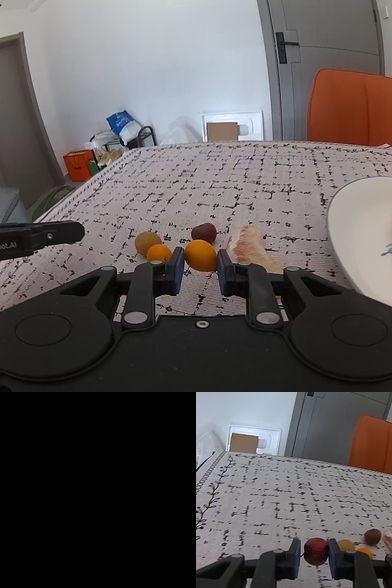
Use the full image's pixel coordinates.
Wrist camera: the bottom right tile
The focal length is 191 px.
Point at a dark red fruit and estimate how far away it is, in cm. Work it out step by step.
Pixel: (316, 551)
Opposite edges: (315, 537), (315, 565)
Size in pixels = 565 - 537 = 28 px
Real size: about 2.1 cm
Distance = focal length * real size / size in pixels = 191 * 2.1 / 28 = 14.3 cm
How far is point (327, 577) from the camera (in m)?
0.20
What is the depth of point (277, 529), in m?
0.24
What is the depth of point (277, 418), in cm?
152.1
